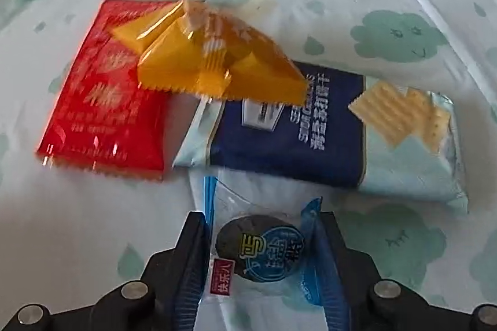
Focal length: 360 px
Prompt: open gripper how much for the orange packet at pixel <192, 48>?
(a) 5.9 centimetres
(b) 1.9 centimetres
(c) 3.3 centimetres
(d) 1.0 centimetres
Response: c

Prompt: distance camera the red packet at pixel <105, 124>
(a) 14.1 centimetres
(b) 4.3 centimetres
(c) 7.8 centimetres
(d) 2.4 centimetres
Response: a

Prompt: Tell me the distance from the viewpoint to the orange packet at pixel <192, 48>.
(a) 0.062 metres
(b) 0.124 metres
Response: b

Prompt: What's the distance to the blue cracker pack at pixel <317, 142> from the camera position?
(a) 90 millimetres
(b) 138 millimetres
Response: b

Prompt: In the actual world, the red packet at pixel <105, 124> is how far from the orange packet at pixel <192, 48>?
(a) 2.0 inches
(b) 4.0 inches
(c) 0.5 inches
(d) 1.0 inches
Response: a

